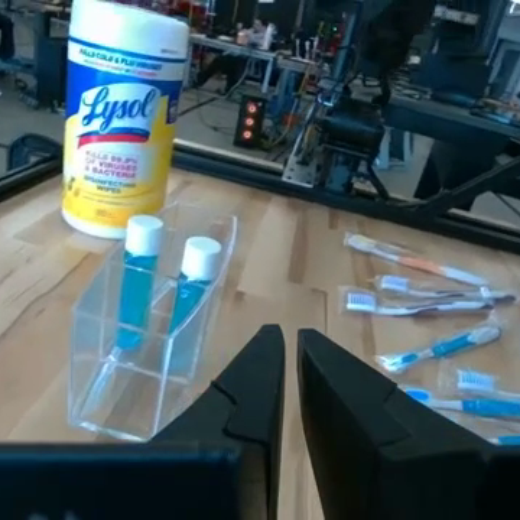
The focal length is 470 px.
(1) Looking through the camera, how would the white Lysol canister at <126, 42> have to move, left/right, up/down and forward/back, to end up at the white cap at <204, 250>?
Solution: right by 7.9 cm / down by 18.5 cm / back by 11.4 cm
(2) Is the white cap at <204, 250> too wide to go between the gripper's fingers at their full opening of 1 cm? Return a boolean.
Solution: true
